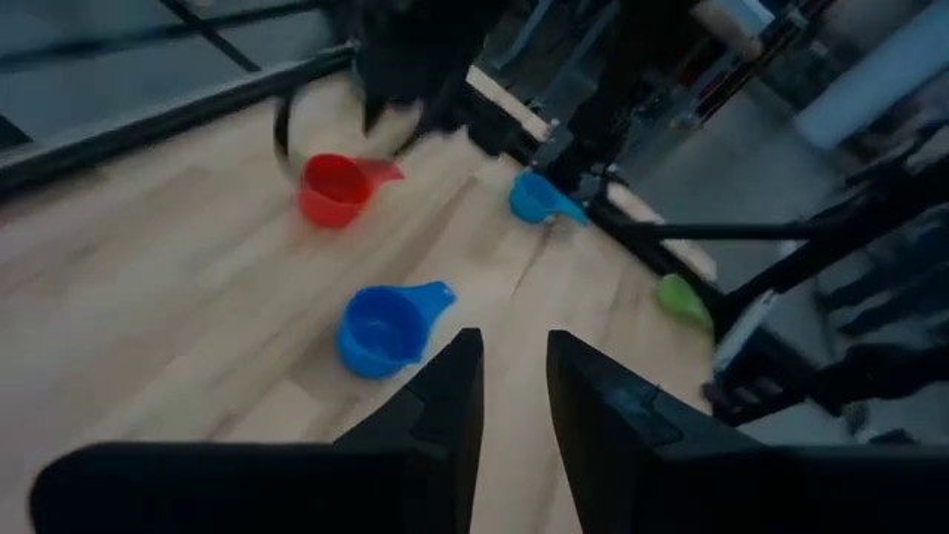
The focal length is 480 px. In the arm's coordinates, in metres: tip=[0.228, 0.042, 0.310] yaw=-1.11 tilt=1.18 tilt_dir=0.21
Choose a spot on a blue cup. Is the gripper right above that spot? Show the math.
Blue cup: pixel (390, 316)
Spot straight below the gripper: below the picture
Error right in the picture ≈ 0.058 m
Error up in the picture ≈ 0.229 m
Picture right, in the arm's axes = (cos(yaw), sin(yaw)) = (cos(-1.11), sin(-1.11)) = (0.445, -0.896)
Picture up, in the arm's axes = (-sin(yaw), cos(yaw)) = (0.896, 0.445)
Move = error right * picture right + error up * picture up = 0.058 * (0.445, -0.896) + 0.229 * (0.896, 0.445) = (0.231, 0.050) m
Goal = tip + move = (0.228, 0.042) + (0.231, 0.050) = (0.459, 0.092) m
Distance to move = sqrt(0.231^2 + 0.050^2) = 0.236 m
Lined up (within 0.02 m)? 0.236 >= 0.02, so no
